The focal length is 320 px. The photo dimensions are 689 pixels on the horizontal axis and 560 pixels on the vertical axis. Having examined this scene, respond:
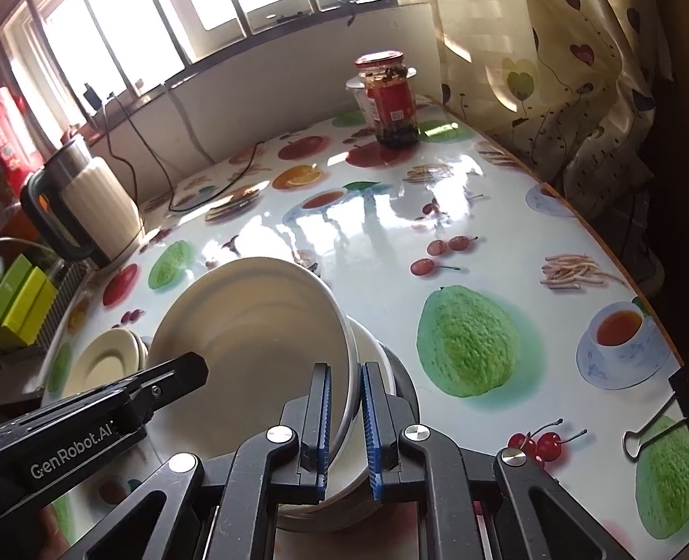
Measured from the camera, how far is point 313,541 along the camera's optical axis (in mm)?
143

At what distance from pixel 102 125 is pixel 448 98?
735 millimetres

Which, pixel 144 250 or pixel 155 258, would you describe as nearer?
pixel 155 258

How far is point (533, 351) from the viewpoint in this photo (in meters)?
0.18

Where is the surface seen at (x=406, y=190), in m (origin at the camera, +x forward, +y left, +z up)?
(0.340, -0.070, 0.101)

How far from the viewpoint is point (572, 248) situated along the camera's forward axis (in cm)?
22.3

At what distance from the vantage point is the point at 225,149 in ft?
1.99

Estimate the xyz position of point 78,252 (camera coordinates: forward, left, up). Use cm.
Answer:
(36.1, 41.6, 4.7)

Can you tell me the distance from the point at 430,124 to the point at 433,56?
230mm

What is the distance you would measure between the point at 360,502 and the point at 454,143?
0.42 m

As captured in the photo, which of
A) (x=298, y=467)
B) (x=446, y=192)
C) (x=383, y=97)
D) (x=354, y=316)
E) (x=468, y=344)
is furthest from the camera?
(x=383, y=97)

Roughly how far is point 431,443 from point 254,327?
107mm

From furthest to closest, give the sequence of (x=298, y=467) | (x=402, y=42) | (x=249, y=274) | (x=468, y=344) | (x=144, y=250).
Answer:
(x=402, y=42)
(x=144, y=250)
(x=468, y=344)
(x=249, y=274)
(x=298, y=467)

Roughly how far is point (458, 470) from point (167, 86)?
28.70 inches

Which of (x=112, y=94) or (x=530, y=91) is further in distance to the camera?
(x=112, y=94)

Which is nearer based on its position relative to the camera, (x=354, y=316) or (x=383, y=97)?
(x=354, y=316)

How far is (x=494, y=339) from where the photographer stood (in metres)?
0.20

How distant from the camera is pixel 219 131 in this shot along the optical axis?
0.58 meters

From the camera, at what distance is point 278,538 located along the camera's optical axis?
0.486ft

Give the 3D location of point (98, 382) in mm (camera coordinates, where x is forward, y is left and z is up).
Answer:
(252, 268, -109)

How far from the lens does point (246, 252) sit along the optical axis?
349 mm

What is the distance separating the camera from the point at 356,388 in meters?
0.10

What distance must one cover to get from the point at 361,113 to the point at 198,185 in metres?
0.35
